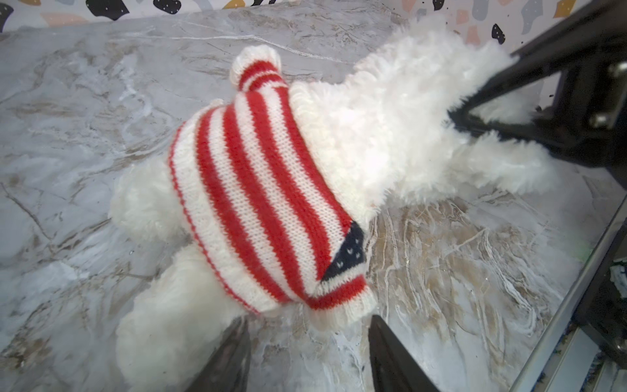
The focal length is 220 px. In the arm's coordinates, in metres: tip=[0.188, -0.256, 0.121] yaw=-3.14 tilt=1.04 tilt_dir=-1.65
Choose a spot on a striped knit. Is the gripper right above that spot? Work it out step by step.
Striped knit: at (277, 236)
Spot straight below the gripper: (288, 346)
Offset right in the image ≈ -0.016 m
Offset up in the image ≈ 0.039 m
Image right, in the arm's axes = (cos(yaw), sin(yaw)) = (cos(-3.14), sin(-3.14)) = (-1.000, -0.002)
Image up, in the arm's axes = (-sin(yaw), cos(yaw)) = (0.002, -1.000)
Move = offset right × image right + offset up × image up = -0.016 × (-1.000, -0.002) + 0.039 × (0.002, -1.000) = (0.016, -0.039) m
Goal = tip + move = (0.188, -0.256) + (0.016, -0.039) = (0.204, -0.295) m
Length of the move = √(0.016² + (-0.039)²) = 0.042 m
Lined up (within 0.02 m)? 0.042 ≥ 0.02, so no
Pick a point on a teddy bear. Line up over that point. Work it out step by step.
Teddy bear: at (279, 172)
Spot straight below the gripper: (288, 346)
Offset right in the image ≈ -0.017 m
Offset up in the image ≈ 0.063 m
Image right, in the arm's axes = (cos(yaw), sin(yaw)) = (cos(-3.14), sin(-3.14)) = (-1.000, -0.002)
Image up, in the arm's axes = (-sin(yaw), cos(yaw)) = (0.002, -1.000)
Move = offset right × image right + offset up × image up = -0.017 × (-1.000, -0.002) + 0.063 × (0.002, -1.000) = (0.017, -0.063) m
Goal = tip + move = (0.188, -0.256) + (0.017, -0.063) = (0.205, -0.319) m
Length of the move = √(0.017² + (-0.063)²) = 0.065 m
Lined up already (within 0.02 m)? 0.065 ≥ 0.02, so no
